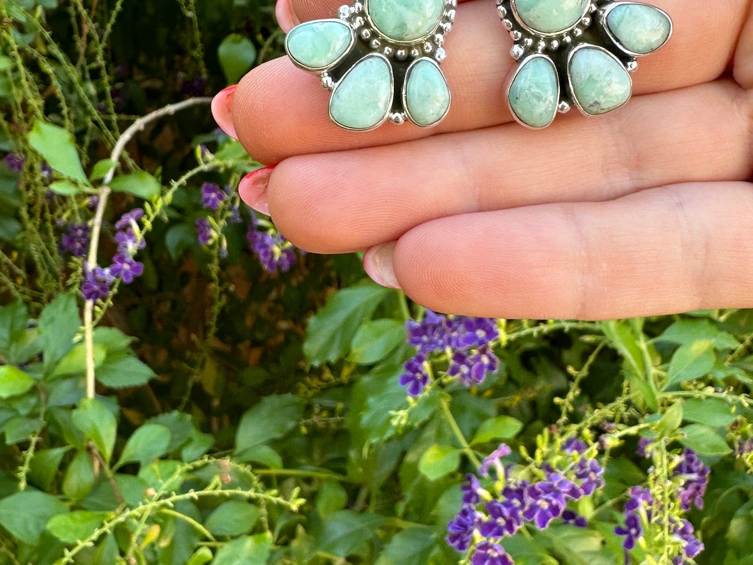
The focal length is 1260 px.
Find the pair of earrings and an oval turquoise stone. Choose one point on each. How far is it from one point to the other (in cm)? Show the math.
Pair of earrings: pixel (420, 24), depth ≈ 18.4 cm
Oval turquoise stone: pixel (363, 95), depth ≈ 18.0 cm
Gap in the image plane ≈ 1.4 cm
Depth gap = 18.4 - 18.0 = 0.4 cm
Straight-line distance = sqrt(gap in the image plane^2 + depth gap^2) = sqrt(1.4^2 + 0.4^2) = 1.5 cm
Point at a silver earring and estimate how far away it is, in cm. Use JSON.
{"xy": [570, 35], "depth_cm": 18.9}
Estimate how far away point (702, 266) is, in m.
0.189
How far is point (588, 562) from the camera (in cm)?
19.7
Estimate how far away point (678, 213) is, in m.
0.191
